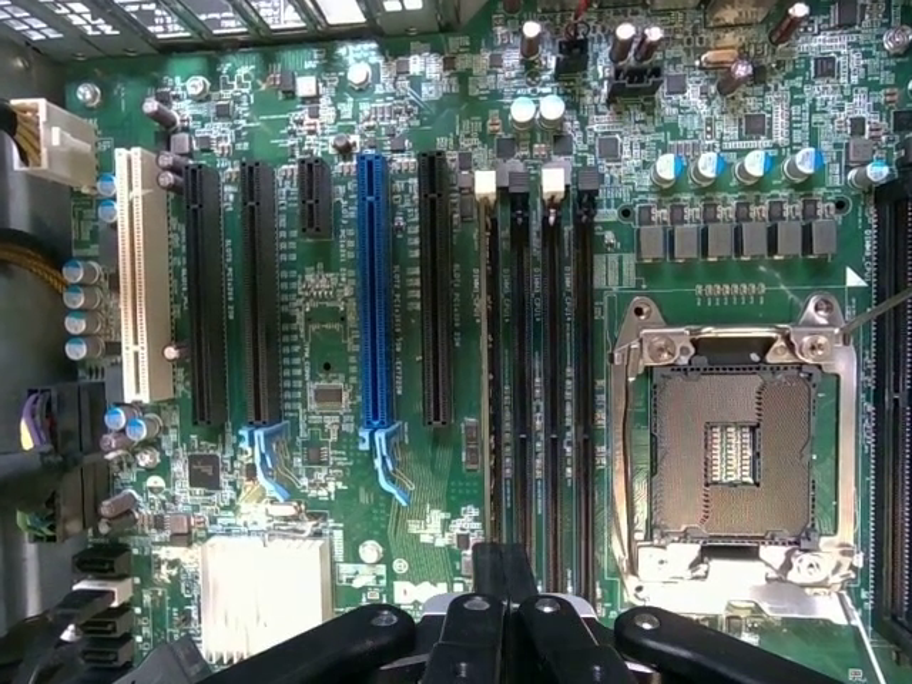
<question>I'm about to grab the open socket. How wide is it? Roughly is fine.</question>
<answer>Roughly 8 cm.</answer>
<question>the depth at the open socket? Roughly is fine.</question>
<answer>The open socket sits about 18 cm away.</answer>
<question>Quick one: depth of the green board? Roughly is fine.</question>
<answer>It's roughly 20 cm from the lens.</answer>
